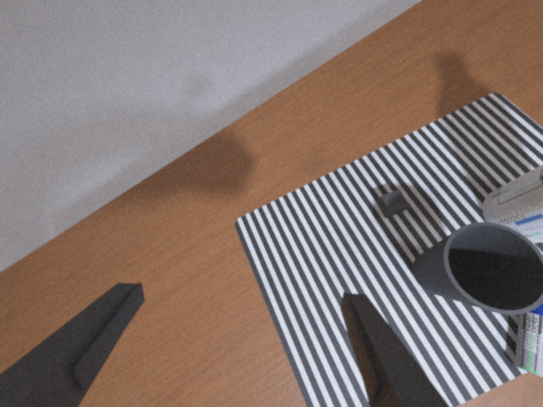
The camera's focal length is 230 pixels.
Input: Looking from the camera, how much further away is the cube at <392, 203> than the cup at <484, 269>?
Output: The camera's distance to the cube at <392, 203> is greater than its distance to the cup at <484, 269> by 5.2 cm.
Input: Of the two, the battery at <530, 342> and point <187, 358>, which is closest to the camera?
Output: Between point <187, 358> and the battery at <530, 342>, the nearer to the camera turns out to be the battery at <530, 342>.
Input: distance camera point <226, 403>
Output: From where the picture was taken, point <226, 403> is about 25.5 cm away.
